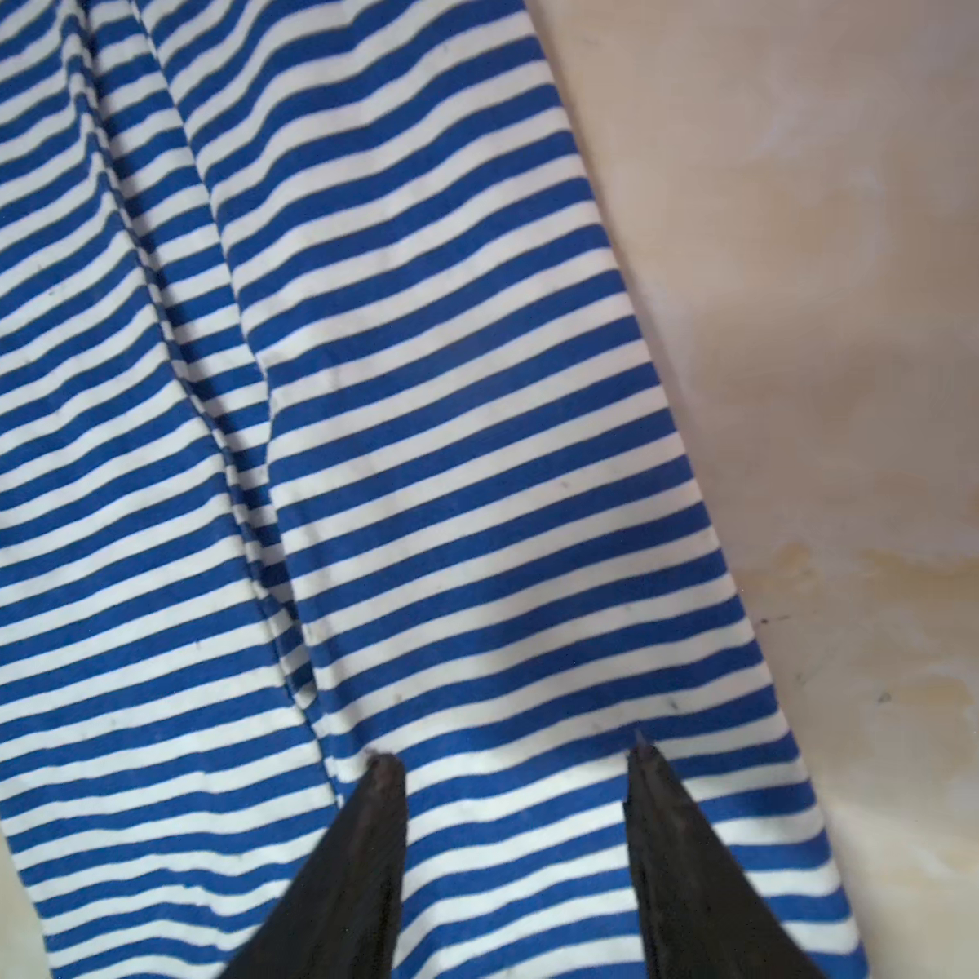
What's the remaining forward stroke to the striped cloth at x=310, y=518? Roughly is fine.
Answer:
Approximately 0.05 metres
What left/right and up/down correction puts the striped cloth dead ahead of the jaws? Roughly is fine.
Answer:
Left by 0.05 metres, then up by 0.02 metres
